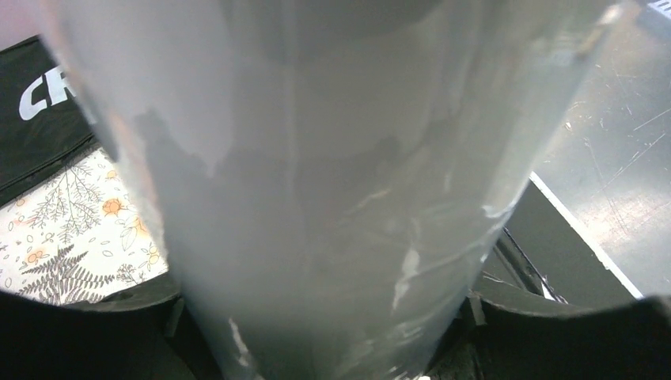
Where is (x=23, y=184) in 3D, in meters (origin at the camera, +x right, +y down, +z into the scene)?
(-0.346, -0.010, 0.370)

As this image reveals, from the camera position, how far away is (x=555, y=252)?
1.008 feet

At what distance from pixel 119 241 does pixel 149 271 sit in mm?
51

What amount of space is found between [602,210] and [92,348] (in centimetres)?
40.3

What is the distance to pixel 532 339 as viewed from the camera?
0.06m

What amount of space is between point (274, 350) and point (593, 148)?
16.37 inches

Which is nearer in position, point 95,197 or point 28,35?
point 95,197

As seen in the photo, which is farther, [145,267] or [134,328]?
[145,267]

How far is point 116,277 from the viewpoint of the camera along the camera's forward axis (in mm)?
320

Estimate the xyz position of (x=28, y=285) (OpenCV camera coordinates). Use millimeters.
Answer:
(-293, 87, 320)

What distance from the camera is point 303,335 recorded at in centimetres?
7.6

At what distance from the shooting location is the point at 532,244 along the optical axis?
313mm

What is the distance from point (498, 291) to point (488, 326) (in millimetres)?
13

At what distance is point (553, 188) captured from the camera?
34.2 centimetres

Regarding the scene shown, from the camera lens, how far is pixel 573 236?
1.032 feet

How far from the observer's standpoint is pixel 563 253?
1.006 ft

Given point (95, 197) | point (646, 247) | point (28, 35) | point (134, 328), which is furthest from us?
point (28, 35)

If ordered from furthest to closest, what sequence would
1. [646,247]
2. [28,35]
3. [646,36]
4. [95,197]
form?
[28,35]
[646,36]
[95,197]
[646,247]

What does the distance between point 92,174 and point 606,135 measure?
57.9 centimetres

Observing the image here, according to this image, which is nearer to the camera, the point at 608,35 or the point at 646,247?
the point at 646,247

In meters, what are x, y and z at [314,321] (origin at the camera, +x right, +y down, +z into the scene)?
(-0.005, 0.028, 0.073)

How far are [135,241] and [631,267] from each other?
46.4 cm

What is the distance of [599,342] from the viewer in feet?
0.15
